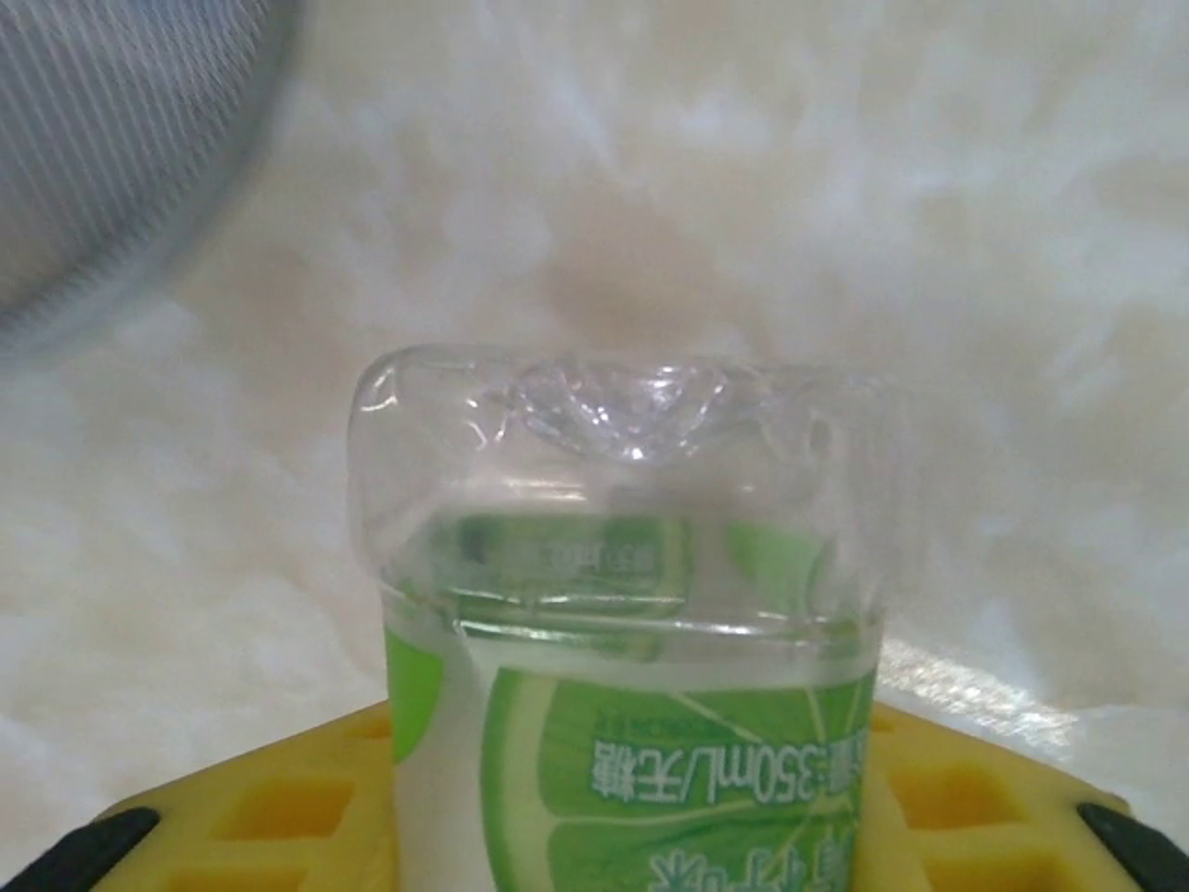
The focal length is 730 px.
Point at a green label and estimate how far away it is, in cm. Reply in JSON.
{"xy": [617, 790], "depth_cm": 5.4}
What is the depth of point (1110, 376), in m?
0.154
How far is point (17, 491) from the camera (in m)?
0.189
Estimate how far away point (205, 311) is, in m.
0.182
